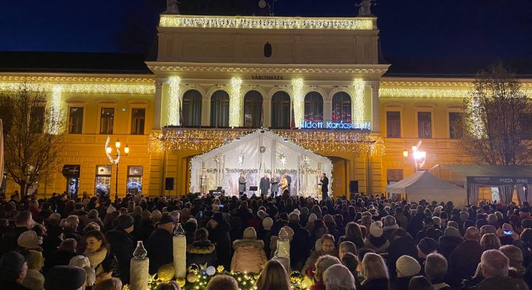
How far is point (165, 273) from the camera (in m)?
6.82
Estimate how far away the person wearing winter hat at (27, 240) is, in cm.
674.2
